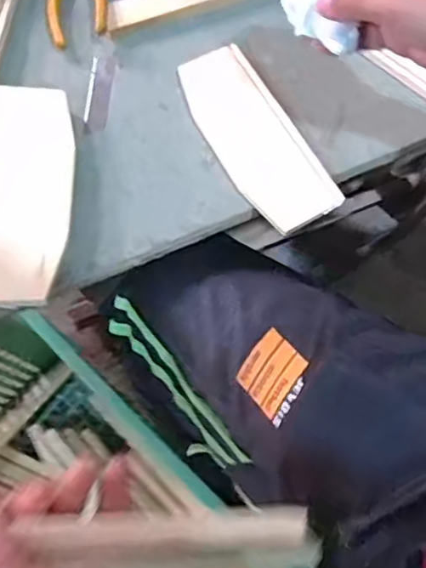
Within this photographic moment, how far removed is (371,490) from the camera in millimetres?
390

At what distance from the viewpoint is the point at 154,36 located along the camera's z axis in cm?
52.3

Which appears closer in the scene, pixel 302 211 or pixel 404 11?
pixel 404 11

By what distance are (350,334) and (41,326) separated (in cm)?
32.3

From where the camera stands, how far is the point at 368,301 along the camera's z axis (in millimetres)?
935

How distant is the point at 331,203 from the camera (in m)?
0.47

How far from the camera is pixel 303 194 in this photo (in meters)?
0.48

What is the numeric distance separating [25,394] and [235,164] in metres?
0.53

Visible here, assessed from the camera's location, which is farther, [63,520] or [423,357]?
[423,357]

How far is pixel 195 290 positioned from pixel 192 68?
20.1 centimetres

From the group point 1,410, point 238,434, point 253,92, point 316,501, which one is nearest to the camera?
point 316,501

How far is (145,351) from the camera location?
0.53m

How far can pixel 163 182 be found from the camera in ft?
1.60

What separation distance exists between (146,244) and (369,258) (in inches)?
21.66

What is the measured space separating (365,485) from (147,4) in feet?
1.44

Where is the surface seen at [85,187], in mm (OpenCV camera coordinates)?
(-106, -82, 492)

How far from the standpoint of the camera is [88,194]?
1.608ft

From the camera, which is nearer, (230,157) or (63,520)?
(63,520)

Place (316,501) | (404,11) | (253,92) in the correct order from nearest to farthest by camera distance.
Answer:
(404,11) < (316,501) < (253,92)

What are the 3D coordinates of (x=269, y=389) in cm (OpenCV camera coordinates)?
(4.2, 7.3, 43.7)

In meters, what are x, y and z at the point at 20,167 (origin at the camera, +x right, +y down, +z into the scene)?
(-0.156, -0.096, 0.481)

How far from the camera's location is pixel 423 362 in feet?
1.48

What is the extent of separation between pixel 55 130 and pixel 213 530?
32.2cm
